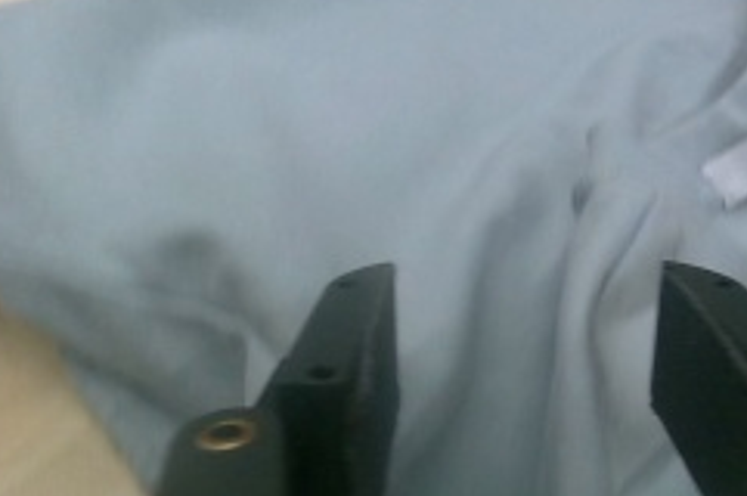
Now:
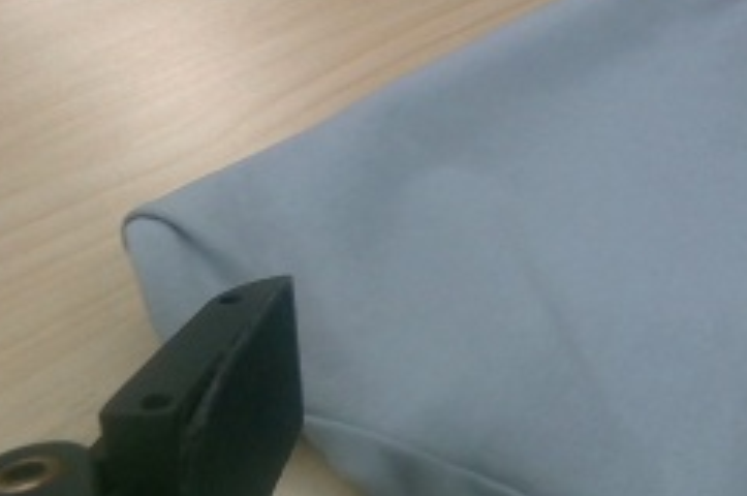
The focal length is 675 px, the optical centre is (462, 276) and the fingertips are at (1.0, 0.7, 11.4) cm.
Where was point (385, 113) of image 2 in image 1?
out of view
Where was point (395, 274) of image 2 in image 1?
[128, 129]
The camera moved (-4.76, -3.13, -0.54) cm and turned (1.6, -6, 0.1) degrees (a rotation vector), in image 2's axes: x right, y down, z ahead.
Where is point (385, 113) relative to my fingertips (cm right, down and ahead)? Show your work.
Same point in image 1: out of view, so can't triangulate
Estimated depth ≈ 21.2 cm
Right of the camera = (x − centre x) × depth ÷ focal length = (385 − 462) × 21.2 ÷ 675 = -2.4 cm
Down from the camera = (y − centre y) × depth ÷ focal length = (113 − 276) × 21.2 ÷ 675 = -5.1 cm
From the fingertips = (right, down, depth) − fingertips = (-2.4, -5.1, 21.2) − (1.0, 0.7, 11.4) = (-3.4, -5.8, 9.8) cm
Between the fingers? no
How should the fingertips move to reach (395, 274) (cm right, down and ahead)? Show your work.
Same point in image 1: (128, 129)
Lens distortion: small
Corrected for the turn = (128, 129) rotated by (-1.6, 6, -0.1) degrees = (213, 155)
Parallax in x = 213 − 395 = -182 px
Pixels from centre = 213 − 462 = -249 px
Depth = (focal length × move right − pixels from centre × move ahead) ÷ parallax = (675 × (-4.76) − (-249) × (-0.54)) ÷ (-182) = (-3213 − 134.46) ÷ (-182) = -3347.46 ÷ (-182) = 18.4 cm
Right of the camera = (x − centre x) × depth ÷ focal length = (395 − 462) × 18.4 ÷ 675 = -1.8 cm
Down from the camera = (y − centre y) × depth ÷ focal length = (274 − 276) × 18.4 ÷ 675 = -0.1 cm
From the fingertips = (right, down, depth) − fingertips = (-1.8, -0.1, 18.4) − (1.0, 0.7, 11.4) = (-2.8, -0.8, 7.0) cm
Between the fingers? no
